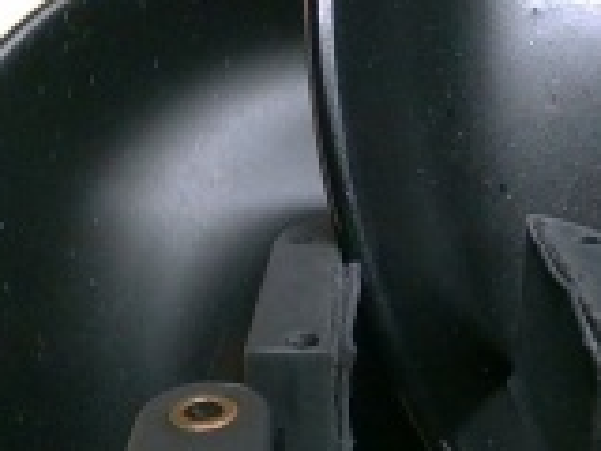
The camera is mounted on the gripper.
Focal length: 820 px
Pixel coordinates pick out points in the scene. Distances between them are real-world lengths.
Distance from the spot at (565,415) to the spot at (219,118)? Answer in a sentence. -> I get 10.5 centimeters.
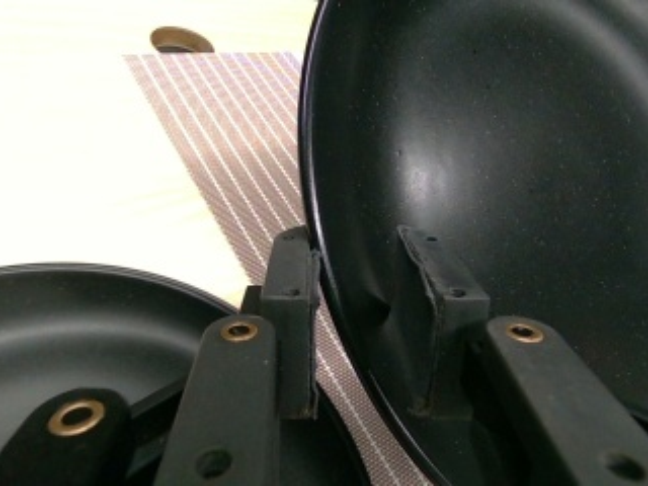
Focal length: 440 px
Distance from the spot at (539,100) to the spot at (325,377)? Answer in a sentence. -> I get 15.9 centimeters.
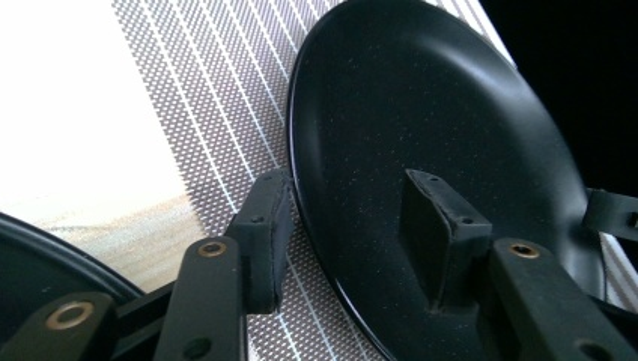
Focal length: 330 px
Distance from the spot at (528,262) to the spot at (297,172)? Answer in a sentence. -> I get 6.4 centimeters.
